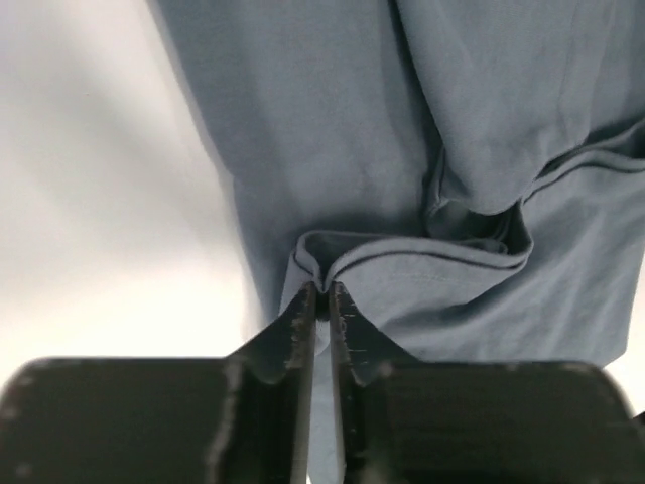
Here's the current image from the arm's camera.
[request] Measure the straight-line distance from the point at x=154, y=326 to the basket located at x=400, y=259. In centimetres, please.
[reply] I can't find the basket in this picture.
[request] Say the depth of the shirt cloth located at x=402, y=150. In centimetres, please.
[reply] roughly 15.7cm
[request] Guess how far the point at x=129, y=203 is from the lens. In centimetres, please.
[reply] roughly 13.9cm
